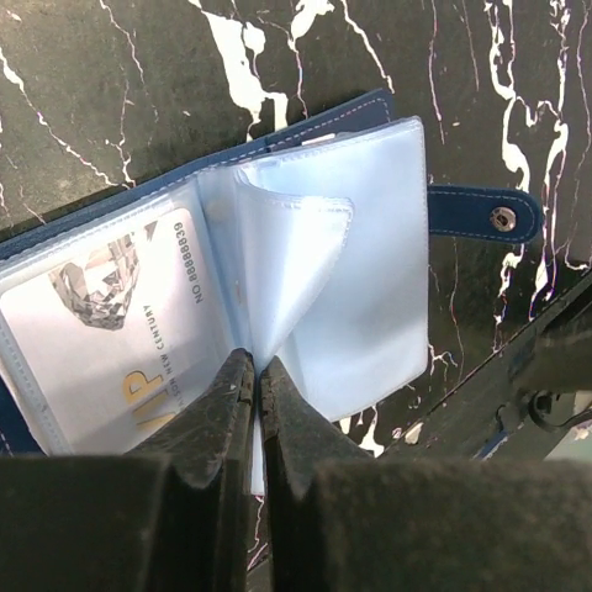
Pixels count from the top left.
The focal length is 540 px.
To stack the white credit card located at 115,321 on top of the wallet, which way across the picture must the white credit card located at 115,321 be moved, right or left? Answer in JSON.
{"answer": "right"}

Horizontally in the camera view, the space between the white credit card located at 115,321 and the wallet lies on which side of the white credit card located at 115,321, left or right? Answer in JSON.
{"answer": "right"}

